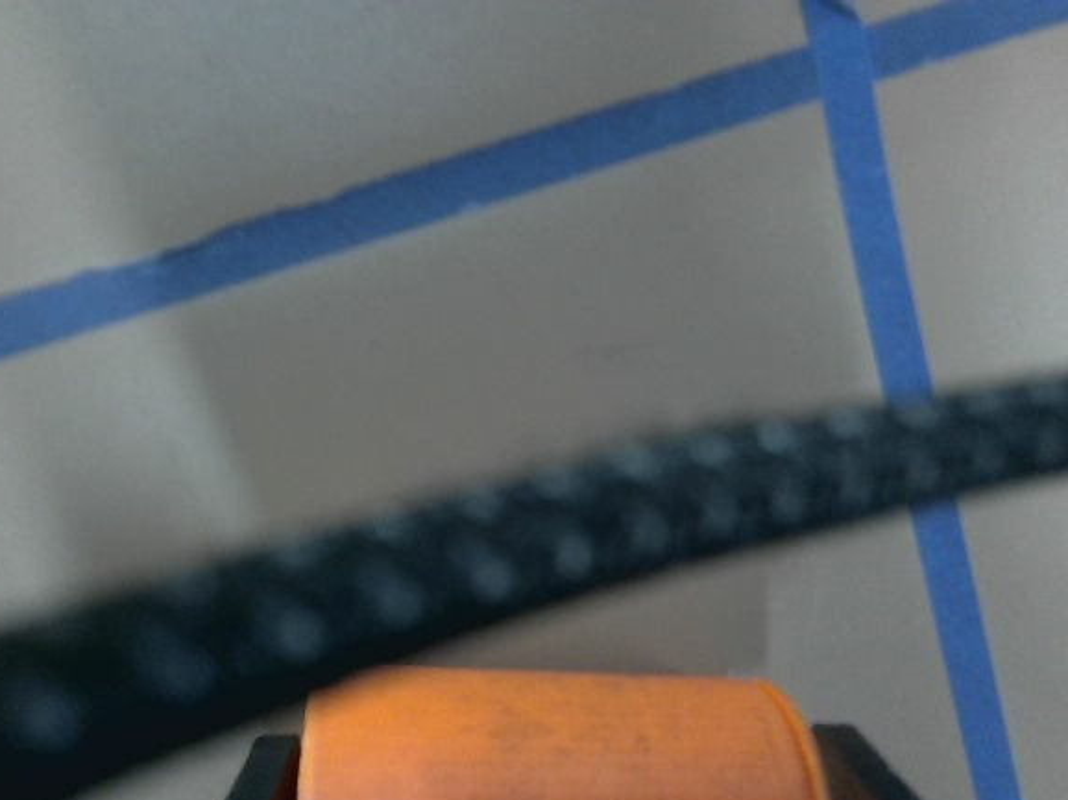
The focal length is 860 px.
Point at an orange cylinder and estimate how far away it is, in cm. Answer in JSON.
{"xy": [446, 776], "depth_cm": 11.8}
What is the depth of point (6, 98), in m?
0.140
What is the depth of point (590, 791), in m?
0.120
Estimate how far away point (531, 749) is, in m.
0.122
